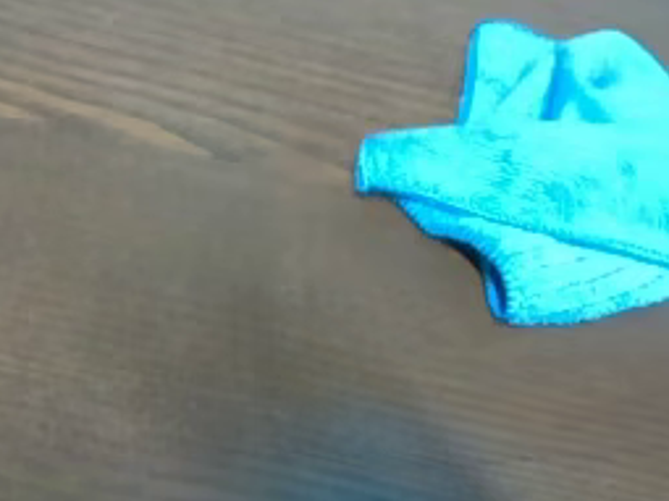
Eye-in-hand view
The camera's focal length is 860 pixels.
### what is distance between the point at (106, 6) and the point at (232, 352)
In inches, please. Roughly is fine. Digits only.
7

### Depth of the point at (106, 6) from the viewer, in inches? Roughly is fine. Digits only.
14

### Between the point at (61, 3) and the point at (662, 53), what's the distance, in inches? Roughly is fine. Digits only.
11

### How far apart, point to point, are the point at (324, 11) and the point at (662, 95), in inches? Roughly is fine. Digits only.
6

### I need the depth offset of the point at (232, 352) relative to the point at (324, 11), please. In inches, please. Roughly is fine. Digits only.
-5

